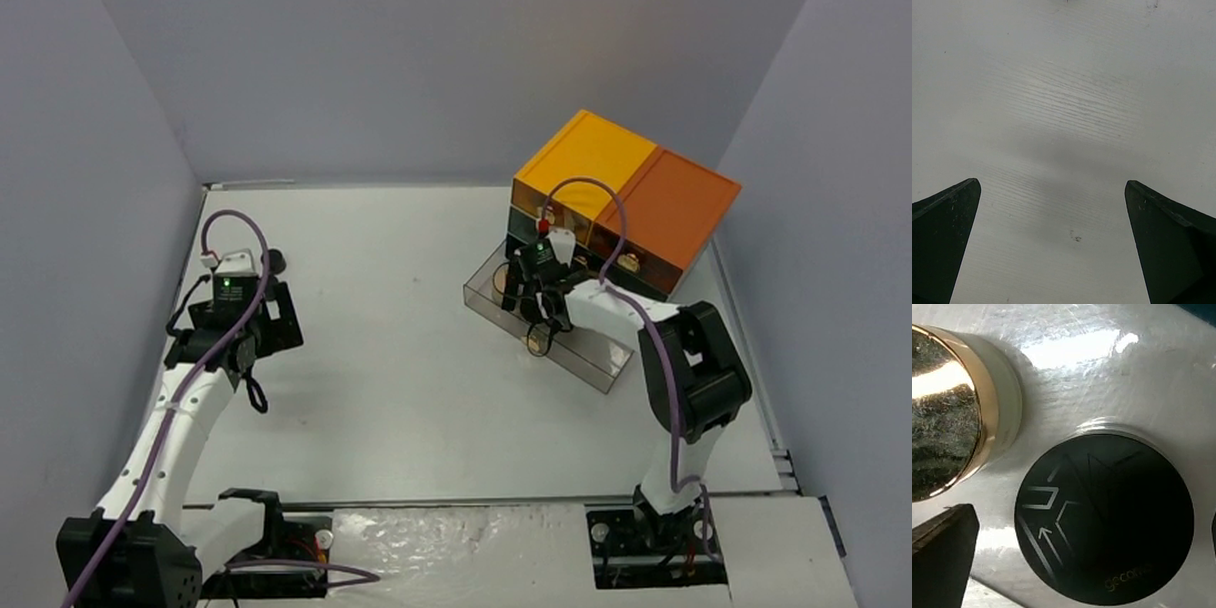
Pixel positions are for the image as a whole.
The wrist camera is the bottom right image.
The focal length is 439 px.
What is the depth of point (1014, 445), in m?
0.181
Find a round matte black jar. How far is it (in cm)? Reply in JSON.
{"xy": [1104, 516], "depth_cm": 14.9}
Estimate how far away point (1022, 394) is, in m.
0.177
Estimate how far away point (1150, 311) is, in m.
0.169
